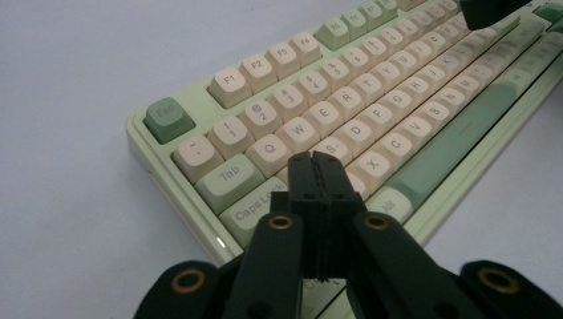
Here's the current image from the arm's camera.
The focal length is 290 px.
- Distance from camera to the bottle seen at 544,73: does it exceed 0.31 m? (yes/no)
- no bottle in view
- In this picture, how far from the camera is the keyboard seen at 344,113? Roughly is fine.
- 0.16 m
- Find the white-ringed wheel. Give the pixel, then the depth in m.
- not in the image
